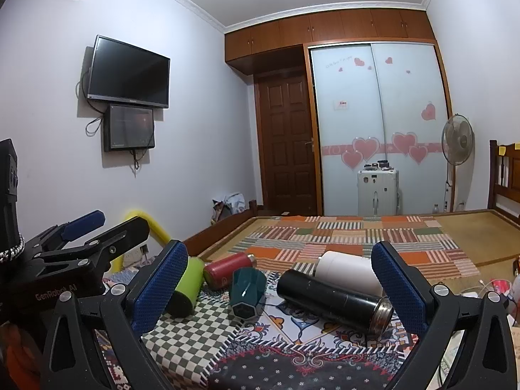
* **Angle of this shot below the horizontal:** 9°
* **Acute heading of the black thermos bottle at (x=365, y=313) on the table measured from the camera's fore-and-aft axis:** 41°
